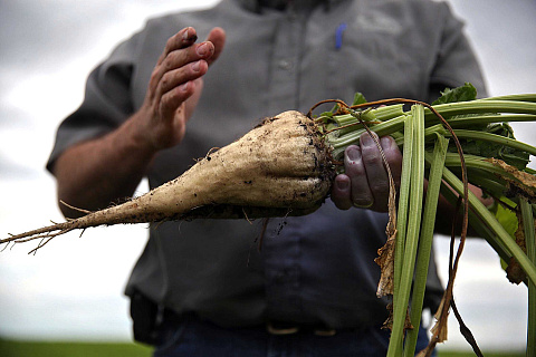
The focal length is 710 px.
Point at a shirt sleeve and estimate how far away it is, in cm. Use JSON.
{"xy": [99, 102], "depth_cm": 102.6}
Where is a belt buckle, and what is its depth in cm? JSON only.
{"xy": [281, 329], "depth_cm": 91.3}
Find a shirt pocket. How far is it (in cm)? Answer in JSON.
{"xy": [376, 61], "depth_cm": 97.5}
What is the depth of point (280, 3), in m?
1.041
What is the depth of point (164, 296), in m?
0.947
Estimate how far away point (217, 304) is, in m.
0.917
